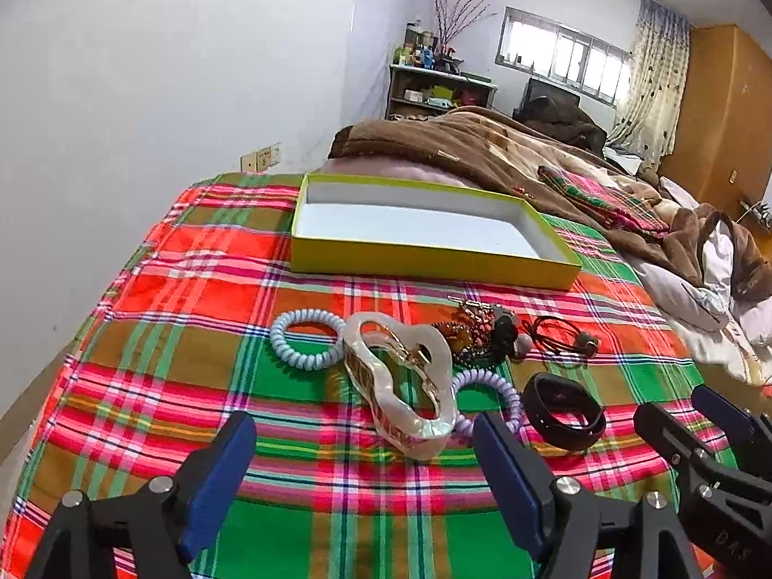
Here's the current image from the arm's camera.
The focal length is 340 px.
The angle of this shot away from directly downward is 52°.
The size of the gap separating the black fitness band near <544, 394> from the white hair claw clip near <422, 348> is 5.1 centimetres.
